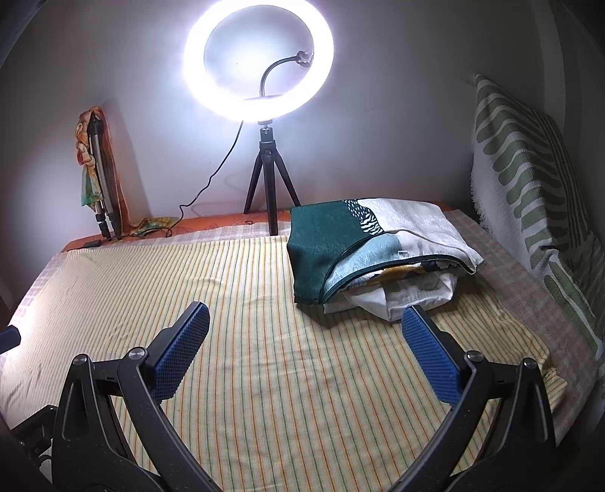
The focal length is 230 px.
Input: Depth of the striped yellow sheet at (246, 322) from the viewer? Roughly is fine. Tell me briefly.
Output: The distance between the lens and the striped yellow sheet at (246, 322) is 28 cm.
Input: Depth of the black tripod at (269, 176) from the viewer? Roughly is fine. Tell me briefly.
Output: The distance between the lens and the black tripod at (269, 176) is 44 cm.
Input: Depth of the spot at (287, 143) from the viewer? Roughly is fine. Tell me briefly.
Output: The distance between the lens and the spot at (287, 143) is 48 cm.
Input: Depth of the spot at (273, 284) from the viewer? Roughly is fine. Tell me briefly.
Output: The distance between the lens and the spot at (273, 284) is 34 cm.
Input: Depth of the spot at (345, 119) from the viewer? Roughly is fine. Tell me briefly.
Output: The distance between the lens and the spot at (345, 119) is 46 cm.
Input: Depth of the spot at (164, 322) from the viewer? Roughly is fine. Tell me briefly.
Output: The distance between the lens and the spot at (164, 322) is 25 cm.
